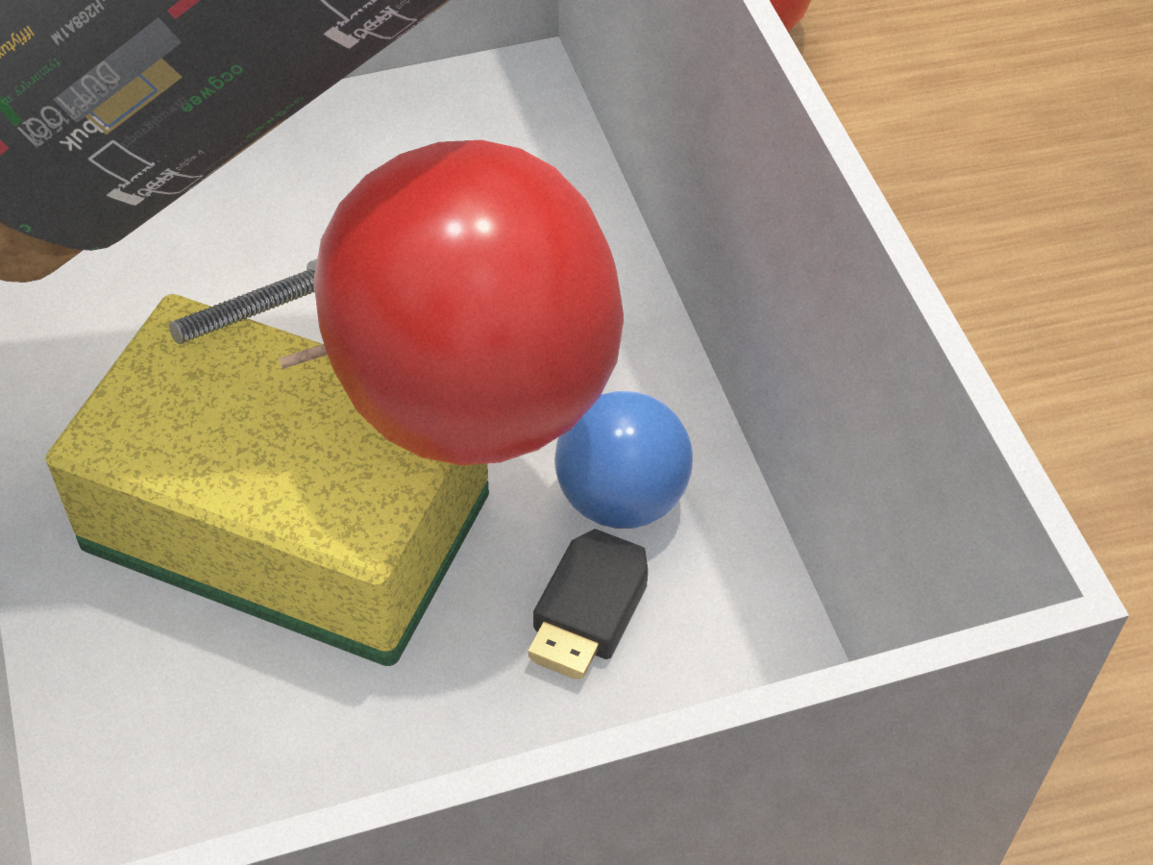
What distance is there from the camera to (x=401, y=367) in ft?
1.139

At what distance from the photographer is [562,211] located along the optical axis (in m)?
0.354

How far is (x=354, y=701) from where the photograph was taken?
0.401 m

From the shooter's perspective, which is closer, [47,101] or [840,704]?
[840,704]

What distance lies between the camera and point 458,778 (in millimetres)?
262

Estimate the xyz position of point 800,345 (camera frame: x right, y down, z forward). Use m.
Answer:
(0.050, -0.020, 0.389)

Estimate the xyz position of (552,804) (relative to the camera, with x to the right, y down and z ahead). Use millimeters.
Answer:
(-4, 58, 270)

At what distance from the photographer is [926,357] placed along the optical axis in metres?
0.322

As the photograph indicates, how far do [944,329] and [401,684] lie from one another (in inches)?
6.25

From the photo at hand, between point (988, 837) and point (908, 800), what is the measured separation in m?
0.039

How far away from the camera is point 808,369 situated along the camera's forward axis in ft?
1.272

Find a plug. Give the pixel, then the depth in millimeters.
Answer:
(588, 603), 407 millimeters

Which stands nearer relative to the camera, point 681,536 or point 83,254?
point 681,536

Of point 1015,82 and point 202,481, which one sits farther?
point 1015,82

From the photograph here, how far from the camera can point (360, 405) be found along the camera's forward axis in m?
0.364

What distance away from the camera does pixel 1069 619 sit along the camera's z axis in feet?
0.919

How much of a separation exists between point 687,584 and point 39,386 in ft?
0.584

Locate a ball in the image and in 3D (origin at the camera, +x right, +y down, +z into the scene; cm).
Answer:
(625, 460), at (1.1, 0.7, 40.6)

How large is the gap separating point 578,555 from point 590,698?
0.035 meters
